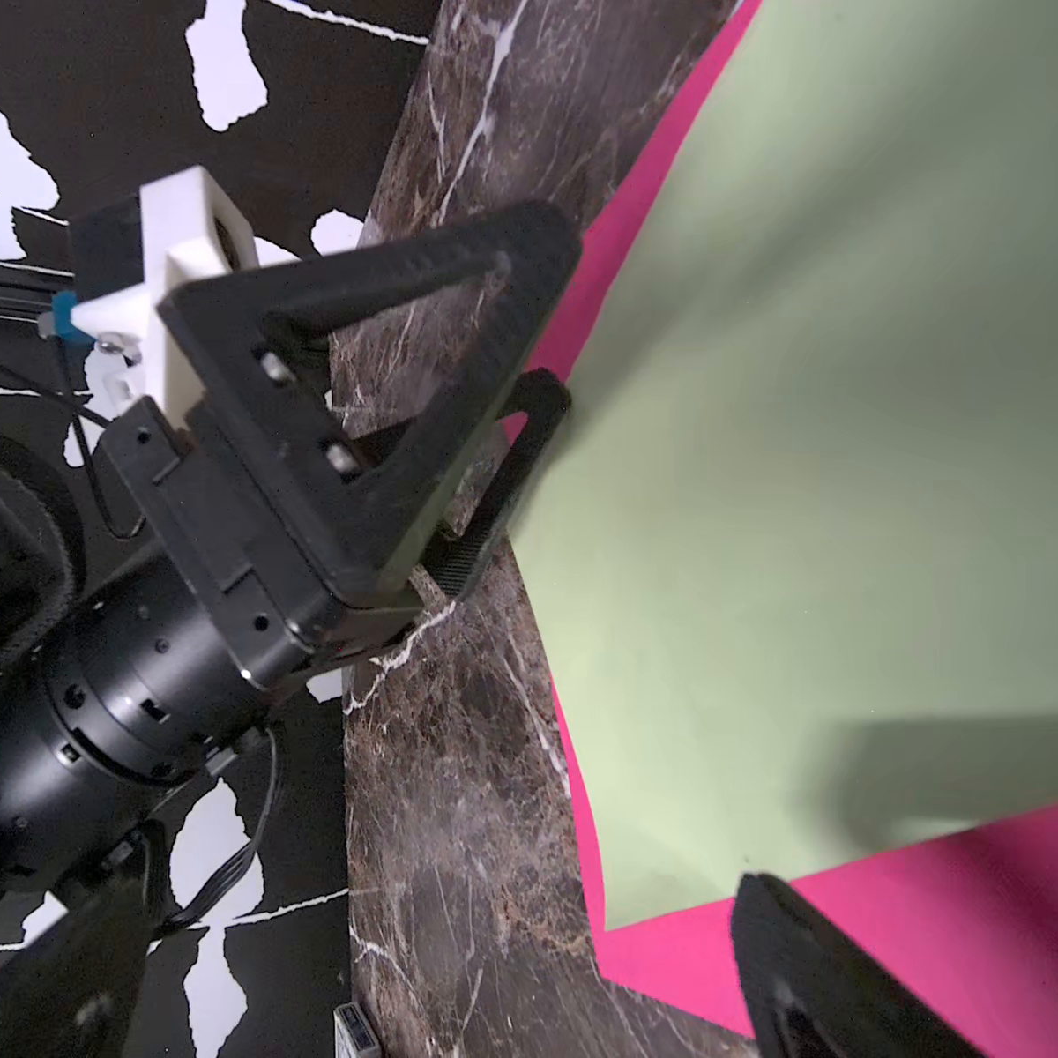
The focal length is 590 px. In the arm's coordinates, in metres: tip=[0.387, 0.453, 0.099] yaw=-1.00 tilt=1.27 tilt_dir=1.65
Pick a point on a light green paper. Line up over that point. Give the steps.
Light green paper: at (908, 531)
Going straight down, the gripper lands at: (810, 813)
Gap right in the picture ≈ 0.017 m
Gap up in the picture ≈ 0.053 m
Picture right, in the arm's axes = (cos(yaw), sin(yaw)) = (cos(-1.00), sin(-1.00)) = (0.540, -0.841)
Picture up, in the arm's axes = (-sin(yaw), cos(yaw)) = (0.841, 0.540)
Move = gap right × picture right + gap up × picture up = 0.017 × (0.540, -0.841) + 0.053 × (0.841, 0.540) = (0.054, 0.014) m
Goal = tip + move = (0.387, 0.453) + (0.054, 0.014) = (0.441, 0.467) m
Distance to move = √(0.054² + 0.014²) = 0.056 m
Already lined up (within 0.02 m)? 0.056 ≥ 0.02, so no
